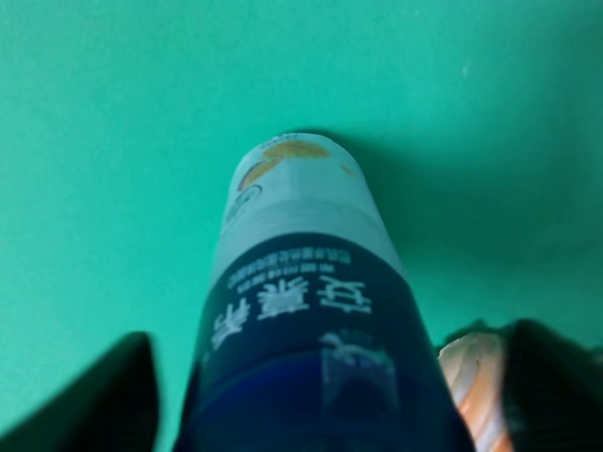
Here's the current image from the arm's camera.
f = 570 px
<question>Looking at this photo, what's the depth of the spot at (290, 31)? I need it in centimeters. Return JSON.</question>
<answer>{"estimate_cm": 20.0}</answer>
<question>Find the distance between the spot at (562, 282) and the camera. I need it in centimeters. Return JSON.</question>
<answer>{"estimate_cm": 24.1}</answer>
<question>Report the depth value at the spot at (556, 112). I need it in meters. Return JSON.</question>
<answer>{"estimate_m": 0.214}</answer>
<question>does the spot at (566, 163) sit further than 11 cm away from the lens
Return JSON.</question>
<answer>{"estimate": true}</answer>
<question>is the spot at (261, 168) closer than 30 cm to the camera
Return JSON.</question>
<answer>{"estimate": true}</answer>
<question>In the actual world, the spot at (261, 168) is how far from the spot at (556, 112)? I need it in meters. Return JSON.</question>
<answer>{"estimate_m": 0.117}</answer>
